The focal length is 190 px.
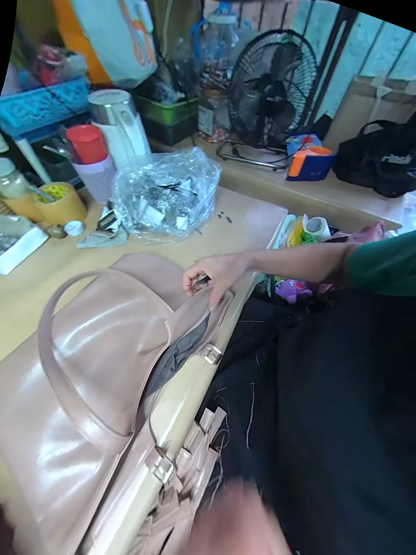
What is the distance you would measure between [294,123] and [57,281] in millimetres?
990

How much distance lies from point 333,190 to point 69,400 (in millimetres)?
905

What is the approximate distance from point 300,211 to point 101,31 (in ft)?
2.495

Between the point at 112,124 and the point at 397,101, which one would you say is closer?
the point at 112,124

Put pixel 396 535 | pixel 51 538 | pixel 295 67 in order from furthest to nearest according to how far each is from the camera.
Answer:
1. pixel 295 67
2. pixel 51 538
3. pixel 396 535

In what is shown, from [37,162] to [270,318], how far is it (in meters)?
0.716

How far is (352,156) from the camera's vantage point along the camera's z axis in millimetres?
665

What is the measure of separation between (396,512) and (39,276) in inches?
25.12

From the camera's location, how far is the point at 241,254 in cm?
36.4

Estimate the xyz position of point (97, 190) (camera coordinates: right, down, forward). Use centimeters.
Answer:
(-31.1, -24.4, 54.5)

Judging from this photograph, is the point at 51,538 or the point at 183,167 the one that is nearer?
the point at 51,538

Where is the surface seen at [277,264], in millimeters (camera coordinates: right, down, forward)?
(130, -25, 366)

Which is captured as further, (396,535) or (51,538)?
(51,538)

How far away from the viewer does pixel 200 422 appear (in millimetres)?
355

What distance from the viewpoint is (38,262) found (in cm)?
47.4

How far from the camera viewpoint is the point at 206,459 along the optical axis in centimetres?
34.6

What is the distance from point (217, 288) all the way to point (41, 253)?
1.519ft

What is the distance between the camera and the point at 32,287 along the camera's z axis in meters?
0.444

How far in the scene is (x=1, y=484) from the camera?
0.257 meters

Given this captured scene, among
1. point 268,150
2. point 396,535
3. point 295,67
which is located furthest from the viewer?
point 268,150

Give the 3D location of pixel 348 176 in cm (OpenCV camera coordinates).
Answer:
(51.8, -37.1, 71.4)

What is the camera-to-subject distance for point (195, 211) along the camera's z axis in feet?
1.746

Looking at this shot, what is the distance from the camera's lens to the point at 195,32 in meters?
0.916
